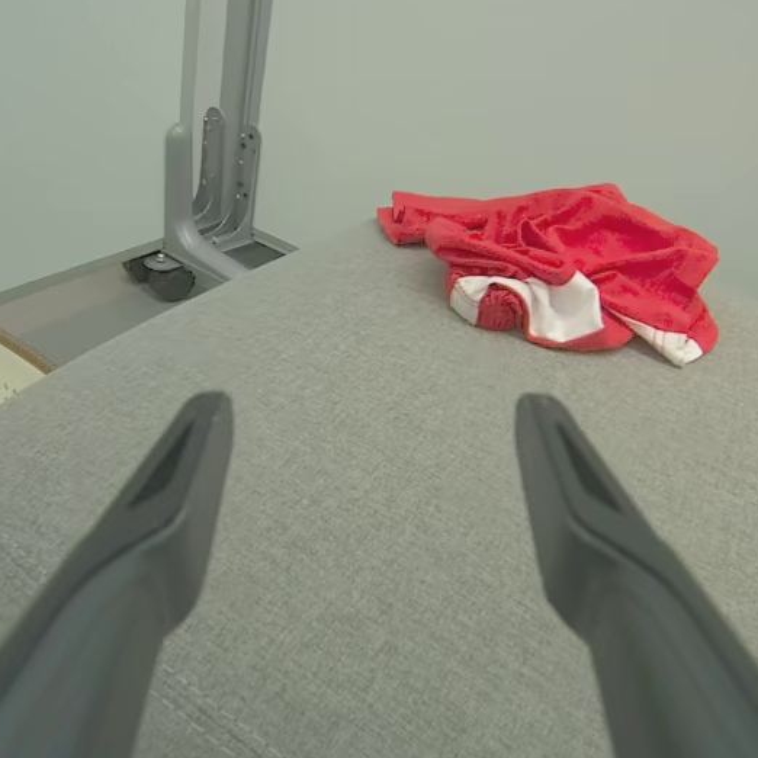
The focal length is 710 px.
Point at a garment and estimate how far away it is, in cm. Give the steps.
Position in the image: (577, 270)
Endpoints: (389, 238), (702, 283)
Apparent span = sqrt((702 - 389)^2 + (283 - 238)^2) = 316 px
Physical span: about 19.6 cm
Depth = focal length * physical span / apparent span = 710 * 19.6 / 316 = 44.0 cm
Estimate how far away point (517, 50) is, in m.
0.817
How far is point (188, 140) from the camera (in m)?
0.903
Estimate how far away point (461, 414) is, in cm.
32.7
